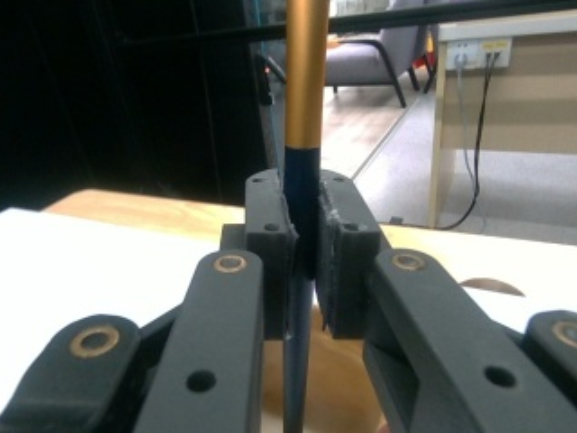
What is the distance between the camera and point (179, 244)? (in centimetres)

36.6 cm

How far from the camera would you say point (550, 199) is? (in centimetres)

169.5 cm

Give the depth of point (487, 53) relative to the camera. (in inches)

46.9 in

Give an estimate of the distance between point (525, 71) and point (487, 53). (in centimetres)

11.9 cm

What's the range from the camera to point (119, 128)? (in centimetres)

135.0 cm

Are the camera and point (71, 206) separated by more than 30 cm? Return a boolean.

true

